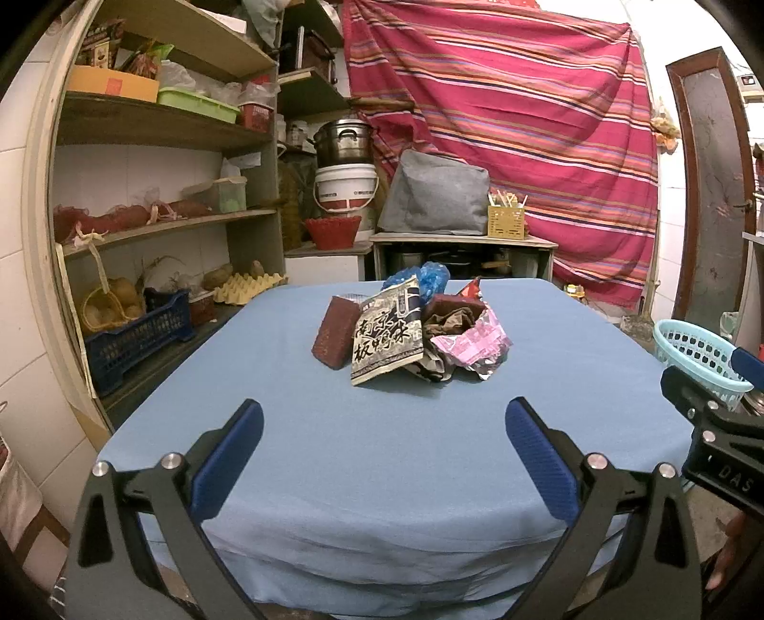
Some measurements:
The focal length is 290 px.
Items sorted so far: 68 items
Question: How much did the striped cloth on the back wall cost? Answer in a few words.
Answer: Can't tell from the photo.

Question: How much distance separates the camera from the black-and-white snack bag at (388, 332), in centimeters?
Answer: In camera coordinates, the black-and-white snack bag at (388, 332) has a depth of 31.4 cm.

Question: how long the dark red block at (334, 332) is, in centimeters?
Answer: The longest side of the dark red block at (334, 332) is approximately 9.2 cm.

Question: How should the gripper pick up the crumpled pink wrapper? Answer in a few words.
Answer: Pinch a loose edge gently.

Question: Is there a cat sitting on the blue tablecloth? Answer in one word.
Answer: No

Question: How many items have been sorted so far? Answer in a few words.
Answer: 68 items

